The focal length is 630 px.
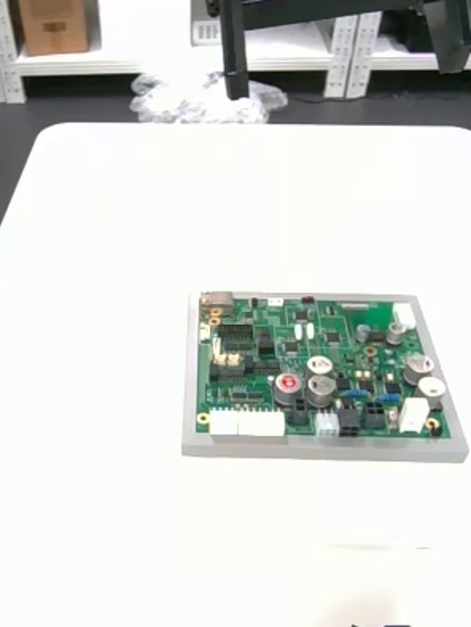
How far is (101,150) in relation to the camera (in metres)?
1.038

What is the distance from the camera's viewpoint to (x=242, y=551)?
0.523m

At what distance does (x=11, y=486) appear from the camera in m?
0.555

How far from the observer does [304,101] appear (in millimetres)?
2795

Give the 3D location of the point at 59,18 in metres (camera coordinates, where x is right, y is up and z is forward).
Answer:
(-0.688, 1.151, 2.475)

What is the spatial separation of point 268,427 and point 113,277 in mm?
413

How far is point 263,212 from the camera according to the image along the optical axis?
912 mm

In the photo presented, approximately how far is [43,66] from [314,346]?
2460 millimetres

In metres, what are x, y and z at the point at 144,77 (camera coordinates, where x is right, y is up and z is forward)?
(-0.381, 0.972, 2.633)

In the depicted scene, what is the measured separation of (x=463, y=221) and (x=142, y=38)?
80.21 inches

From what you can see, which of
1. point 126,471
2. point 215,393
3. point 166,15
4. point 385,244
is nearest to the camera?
point 215,393

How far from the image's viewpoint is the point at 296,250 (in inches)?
33.35

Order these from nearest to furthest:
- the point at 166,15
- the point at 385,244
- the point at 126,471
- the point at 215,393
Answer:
the point at 215,393 < the point at 126,471 < the point at 385,244 < the point at 166,15

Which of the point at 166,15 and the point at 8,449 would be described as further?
the point at 166,15

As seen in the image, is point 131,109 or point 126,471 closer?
point 126,471

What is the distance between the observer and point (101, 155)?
102.9 centimetres

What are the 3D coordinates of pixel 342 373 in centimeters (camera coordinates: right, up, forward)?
(8.1, -4.6, 48.3)

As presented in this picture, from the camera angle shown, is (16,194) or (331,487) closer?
(331,487)

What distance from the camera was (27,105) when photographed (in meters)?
2.732

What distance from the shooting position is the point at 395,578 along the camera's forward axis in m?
0.514

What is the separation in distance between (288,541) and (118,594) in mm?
152

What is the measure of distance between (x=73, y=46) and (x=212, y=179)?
1899 mm

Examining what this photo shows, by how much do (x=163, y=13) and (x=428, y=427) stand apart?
96.60 inches
